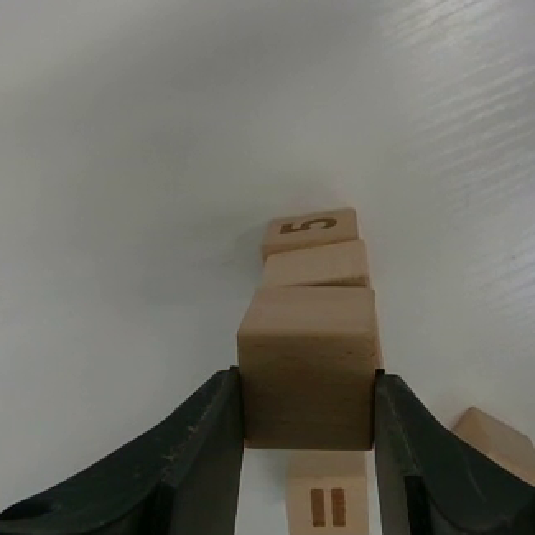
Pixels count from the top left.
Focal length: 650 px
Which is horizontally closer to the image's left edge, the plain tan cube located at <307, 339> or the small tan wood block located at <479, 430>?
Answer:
the plain tan cube
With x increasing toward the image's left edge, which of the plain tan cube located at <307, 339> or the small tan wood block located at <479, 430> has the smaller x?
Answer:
the small tan wood block
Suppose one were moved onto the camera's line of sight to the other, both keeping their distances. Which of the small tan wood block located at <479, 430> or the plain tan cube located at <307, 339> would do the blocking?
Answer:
the plain tan cube
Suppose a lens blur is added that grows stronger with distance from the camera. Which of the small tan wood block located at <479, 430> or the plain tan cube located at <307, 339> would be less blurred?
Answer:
the plain tan cube
